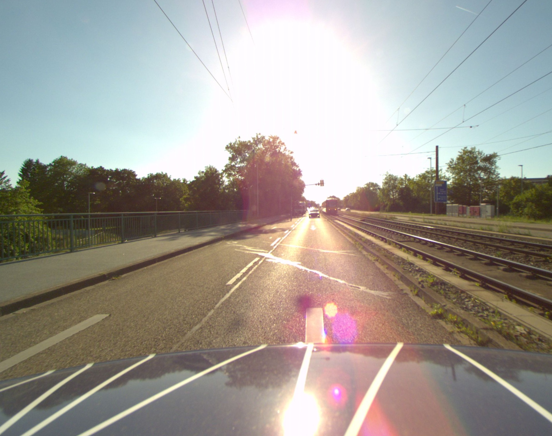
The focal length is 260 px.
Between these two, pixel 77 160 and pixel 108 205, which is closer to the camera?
pixel 108 205

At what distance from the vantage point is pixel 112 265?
8.34 m

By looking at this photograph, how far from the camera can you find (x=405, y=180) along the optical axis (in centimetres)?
7251

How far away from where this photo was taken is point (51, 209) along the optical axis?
75545mm

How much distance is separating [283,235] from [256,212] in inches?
1086

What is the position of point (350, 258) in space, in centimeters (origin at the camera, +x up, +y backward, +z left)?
(-133, -848, -250)

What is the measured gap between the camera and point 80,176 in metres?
78.2

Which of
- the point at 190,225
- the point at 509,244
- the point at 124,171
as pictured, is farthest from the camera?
the point at 124,171

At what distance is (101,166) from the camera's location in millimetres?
74984

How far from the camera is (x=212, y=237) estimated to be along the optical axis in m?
15.2

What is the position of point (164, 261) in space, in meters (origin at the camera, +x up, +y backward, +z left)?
(-1.39, -9.15, 3.51)

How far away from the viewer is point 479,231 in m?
14.0

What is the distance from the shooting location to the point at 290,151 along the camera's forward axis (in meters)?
45.2

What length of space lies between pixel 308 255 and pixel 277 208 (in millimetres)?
53750

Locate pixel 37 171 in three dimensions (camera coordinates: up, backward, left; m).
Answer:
(12.44, -79.88, 62.71)

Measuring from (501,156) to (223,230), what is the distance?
5555cm

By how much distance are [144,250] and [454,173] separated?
192ft

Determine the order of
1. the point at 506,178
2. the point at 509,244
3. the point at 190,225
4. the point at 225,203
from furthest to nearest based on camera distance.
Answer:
the point at 506,178 > the point at 225,203 > the point at 190,225 > the point at 509,244

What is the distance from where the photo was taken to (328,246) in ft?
36.9

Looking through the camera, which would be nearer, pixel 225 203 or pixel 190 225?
pixel 190 225

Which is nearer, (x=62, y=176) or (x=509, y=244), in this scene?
(x=509, y=244)

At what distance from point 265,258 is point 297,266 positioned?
1.76m

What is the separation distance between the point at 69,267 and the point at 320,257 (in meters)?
7.25
